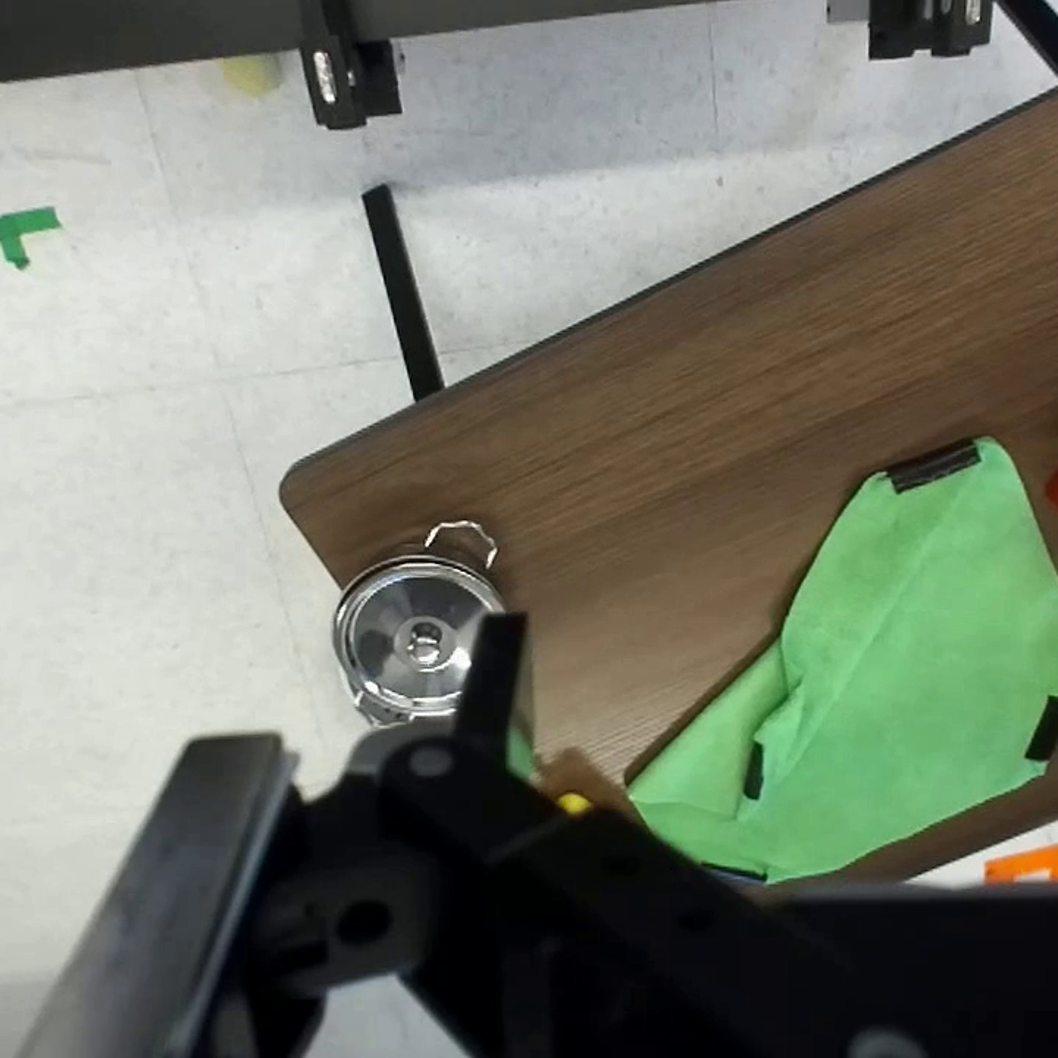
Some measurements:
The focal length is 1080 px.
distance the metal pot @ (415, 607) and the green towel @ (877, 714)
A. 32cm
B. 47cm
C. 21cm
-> A. 32cm
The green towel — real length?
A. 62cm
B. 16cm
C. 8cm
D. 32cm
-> D. 32cm
